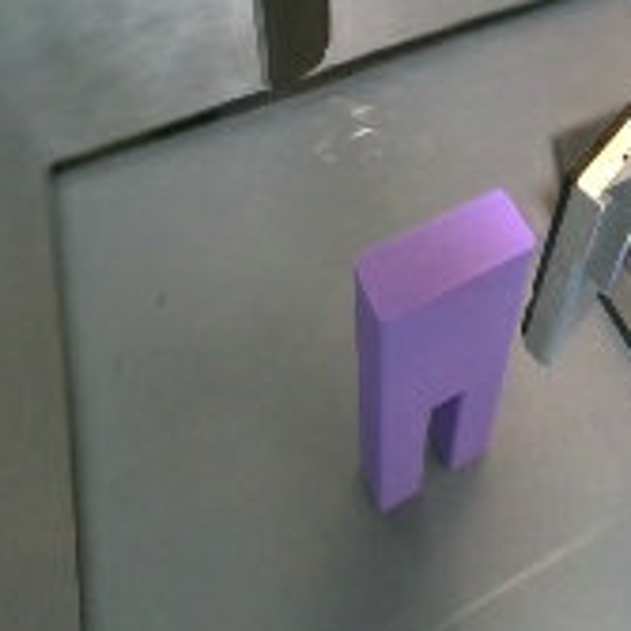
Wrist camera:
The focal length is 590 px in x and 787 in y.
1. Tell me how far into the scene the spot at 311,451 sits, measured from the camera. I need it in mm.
258 mm
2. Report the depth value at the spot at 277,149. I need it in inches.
13.7 in
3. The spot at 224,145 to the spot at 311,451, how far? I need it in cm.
16.2 cm
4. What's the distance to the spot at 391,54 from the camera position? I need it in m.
0.377 m
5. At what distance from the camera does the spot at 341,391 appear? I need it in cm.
27.0 cm
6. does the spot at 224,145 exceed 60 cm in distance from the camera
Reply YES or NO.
NO
